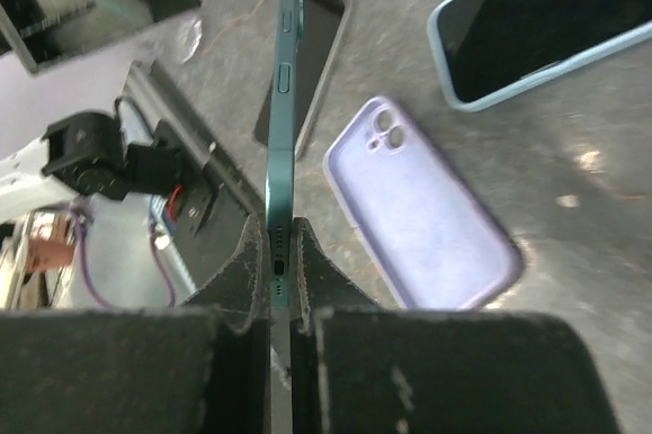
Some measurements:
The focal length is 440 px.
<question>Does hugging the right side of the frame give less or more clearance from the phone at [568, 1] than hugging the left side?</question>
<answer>less</answer>
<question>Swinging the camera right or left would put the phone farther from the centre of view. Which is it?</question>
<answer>left</answer>
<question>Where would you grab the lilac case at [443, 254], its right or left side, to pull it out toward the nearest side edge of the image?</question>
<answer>right</answer>
